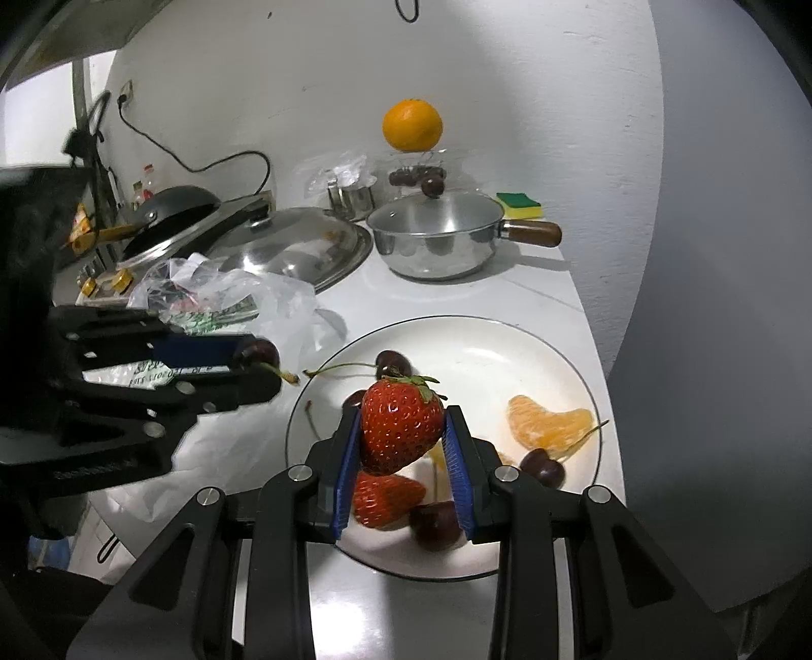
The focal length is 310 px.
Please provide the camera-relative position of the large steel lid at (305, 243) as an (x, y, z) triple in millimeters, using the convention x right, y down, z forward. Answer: (-129, -117, 396)
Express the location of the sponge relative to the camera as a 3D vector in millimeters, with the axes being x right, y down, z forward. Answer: (203, -222, 491)
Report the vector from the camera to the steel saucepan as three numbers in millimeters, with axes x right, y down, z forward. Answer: (45, -94, 302)
